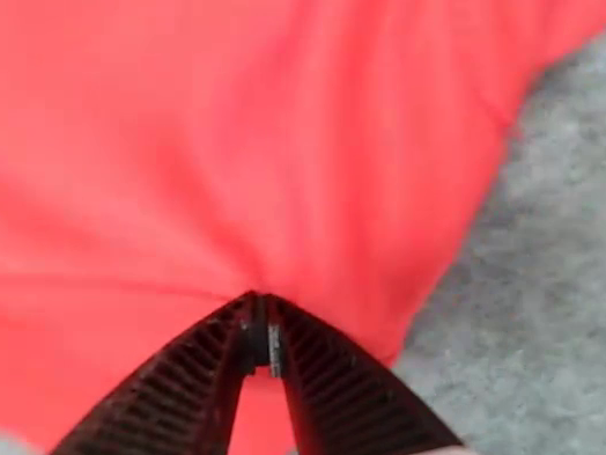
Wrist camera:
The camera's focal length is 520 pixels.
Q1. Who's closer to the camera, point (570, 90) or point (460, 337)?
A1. point (570, 90)

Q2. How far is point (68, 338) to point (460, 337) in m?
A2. 0.105 m

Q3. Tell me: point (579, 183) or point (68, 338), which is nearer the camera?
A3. point (579, 183)

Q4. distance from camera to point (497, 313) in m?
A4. 0.130 m

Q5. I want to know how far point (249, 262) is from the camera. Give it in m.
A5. 0.135 m

